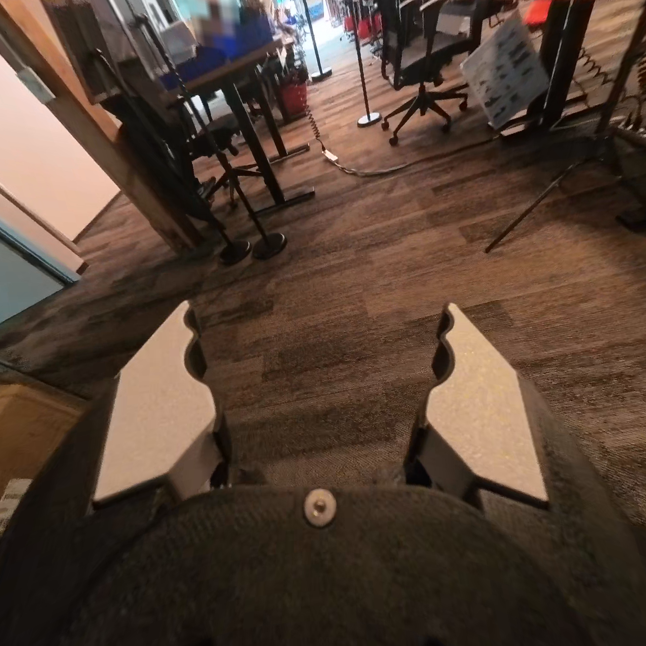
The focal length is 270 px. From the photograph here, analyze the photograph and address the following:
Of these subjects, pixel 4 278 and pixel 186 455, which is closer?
pixel 186 455

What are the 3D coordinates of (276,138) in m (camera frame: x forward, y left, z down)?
(2.673, 0.463, -1.824)

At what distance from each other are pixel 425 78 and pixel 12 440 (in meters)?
3.01

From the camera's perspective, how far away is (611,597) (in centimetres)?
4.3

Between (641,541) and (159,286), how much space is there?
96.63 inches

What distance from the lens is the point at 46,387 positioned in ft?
3.62

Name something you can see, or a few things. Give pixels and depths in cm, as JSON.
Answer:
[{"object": "carpet", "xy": [349, 279], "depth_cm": 138.9}]

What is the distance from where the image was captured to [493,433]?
0.07 m

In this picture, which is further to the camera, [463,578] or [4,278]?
[4,278]

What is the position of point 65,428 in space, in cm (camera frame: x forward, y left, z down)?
(115.5, 109.9, 44.9)

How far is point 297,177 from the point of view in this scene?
2441 millimetres

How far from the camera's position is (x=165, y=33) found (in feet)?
4.53

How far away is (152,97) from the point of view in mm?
1862

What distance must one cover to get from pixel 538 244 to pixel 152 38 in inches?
69.72

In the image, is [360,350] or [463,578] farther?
[360,350]

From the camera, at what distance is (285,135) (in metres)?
3.38

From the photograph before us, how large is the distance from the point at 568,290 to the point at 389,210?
1.01 meters

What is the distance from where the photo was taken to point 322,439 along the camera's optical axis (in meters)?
0.93
